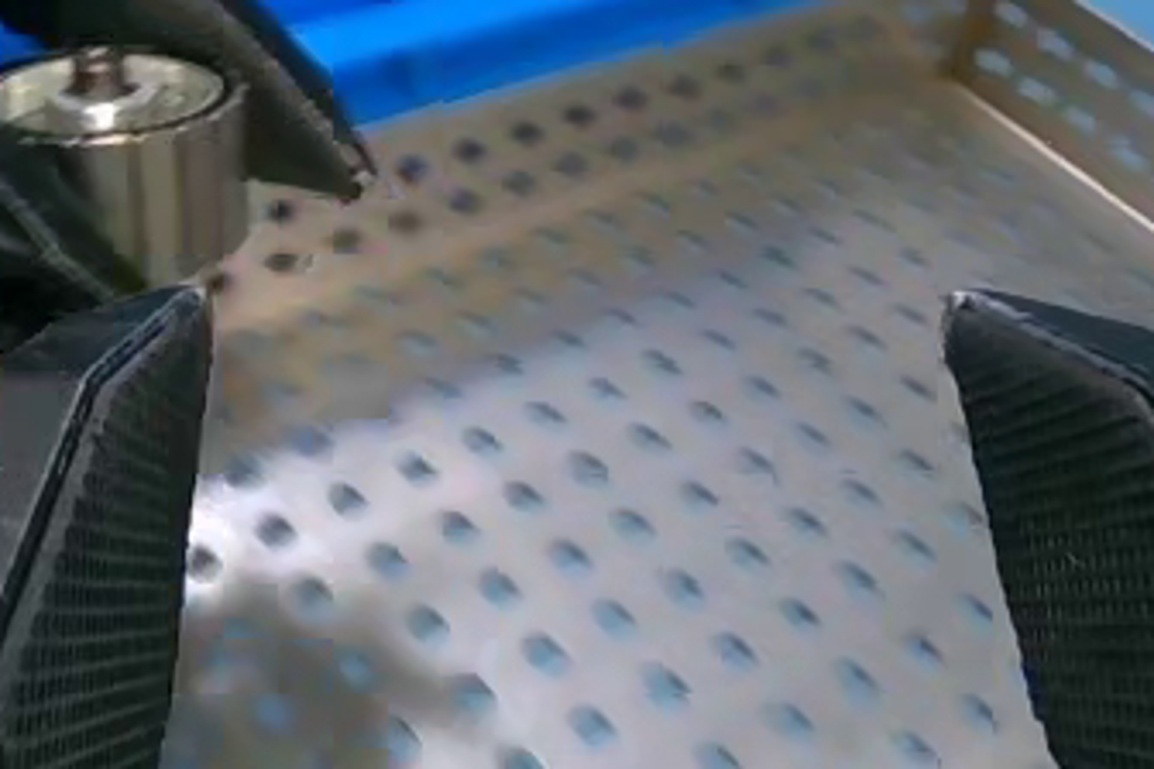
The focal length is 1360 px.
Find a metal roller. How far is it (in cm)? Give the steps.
Pixel: (149, 128)
Edges: (65, 56), (242, 233)
Size in pixels = √((242 − 65)² + (233 − 56)²) = 250 px
Physical size ≈ 3.3 cm
Depth = focal length × physical size ÷ size in pixels = 1360 × 3.3 ÷ 250 = 18.0 cm
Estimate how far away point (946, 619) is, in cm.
24.3
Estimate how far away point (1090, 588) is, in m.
0.08
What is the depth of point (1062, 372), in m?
0.09
